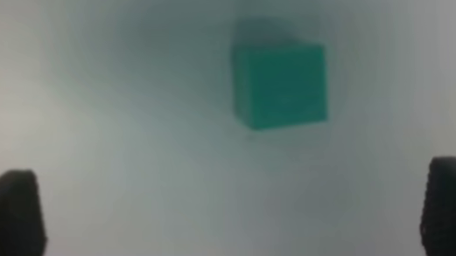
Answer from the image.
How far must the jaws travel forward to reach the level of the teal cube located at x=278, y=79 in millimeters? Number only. 135
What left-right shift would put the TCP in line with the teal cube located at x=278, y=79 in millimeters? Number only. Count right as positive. 36
